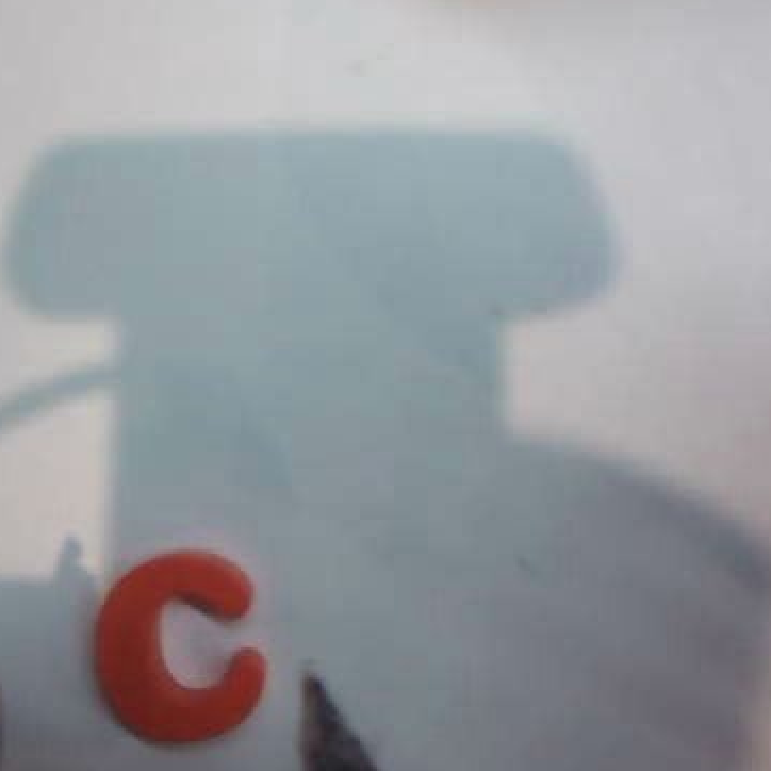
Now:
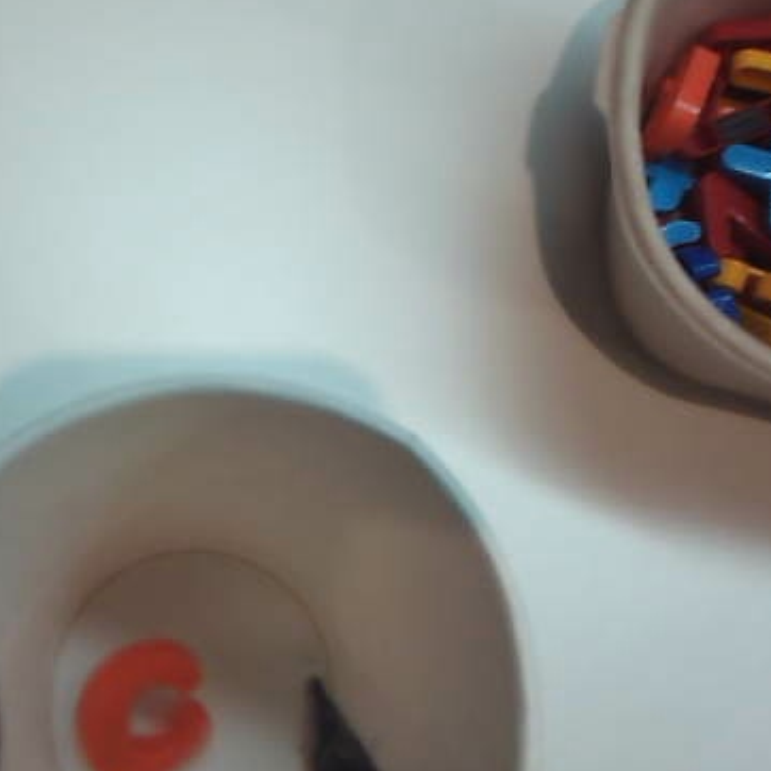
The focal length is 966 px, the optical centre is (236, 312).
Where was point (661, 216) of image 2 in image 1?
out of view
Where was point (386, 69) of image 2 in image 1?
out of view
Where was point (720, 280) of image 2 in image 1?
out of view
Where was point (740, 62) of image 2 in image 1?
out of view
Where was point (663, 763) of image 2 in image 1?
out of view
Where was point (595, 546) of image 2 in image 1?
out of view
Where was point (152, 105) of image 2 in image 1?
out of view
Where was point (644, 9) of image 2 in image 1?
out of view
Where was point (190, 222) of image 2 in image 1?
out of view
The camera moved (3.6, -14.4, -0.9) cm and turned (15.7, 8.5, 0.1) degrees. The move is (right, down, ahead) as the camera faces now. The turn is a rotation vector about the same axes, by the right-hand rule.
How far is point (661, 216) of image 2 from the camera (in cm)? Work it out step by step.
Match in image 1: out of view, so can't triangulate
Depth by eye: about 21.6 cm
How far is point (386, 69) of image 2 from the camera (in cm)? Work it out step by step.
Match in image 1: out of view, so can't triangulate
Depth by eye: about 23.5 cm
